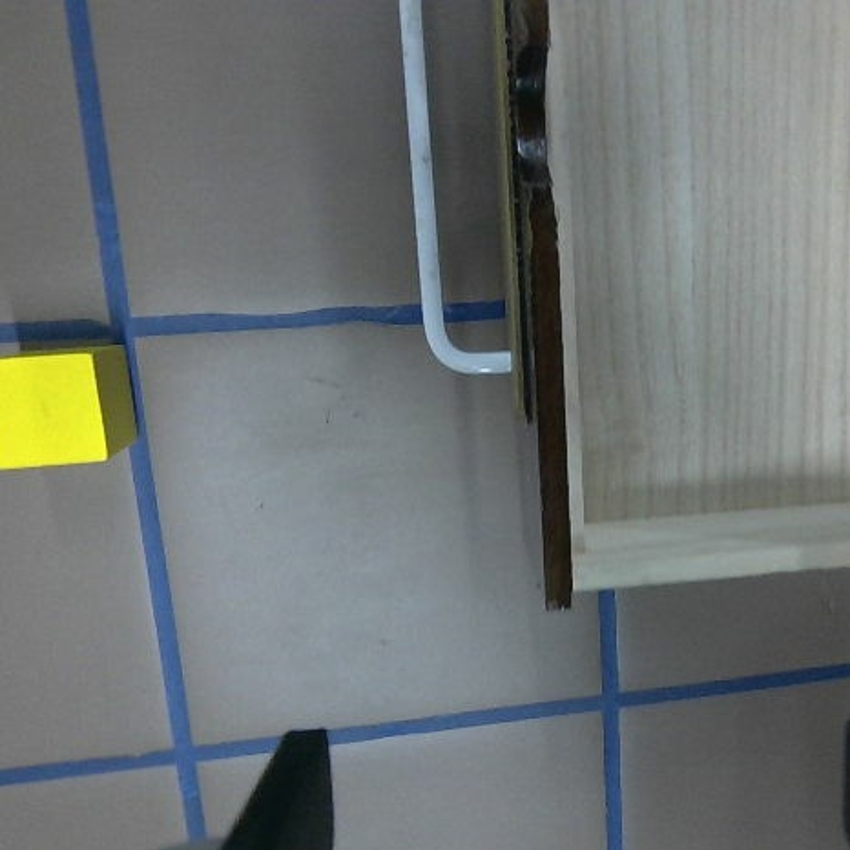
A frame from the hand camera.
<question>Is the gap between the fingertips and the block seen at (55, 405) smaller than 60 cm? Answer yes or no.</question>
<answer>Yes.</answer>
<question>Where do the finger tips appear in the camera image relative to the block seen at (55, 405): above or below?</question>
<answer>Below.</answer>
